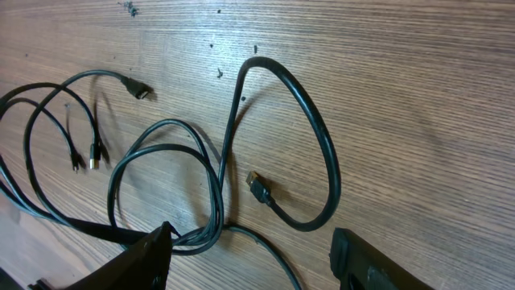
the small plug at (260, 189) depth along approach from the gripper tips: 11.8 centimeters
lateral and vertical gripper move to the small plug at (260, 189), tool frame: right by 0.4 centimeters, down by 5.8 centimeters
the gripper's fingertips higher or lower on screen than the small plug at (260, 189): lower
